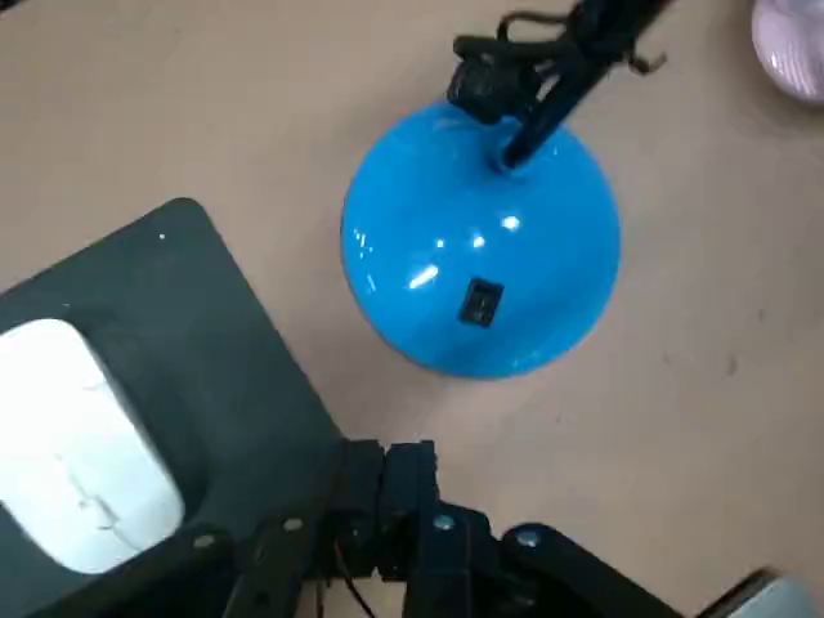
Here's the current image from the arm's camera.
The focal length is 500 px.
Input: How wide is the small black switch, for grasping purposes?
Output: 1.4 cm
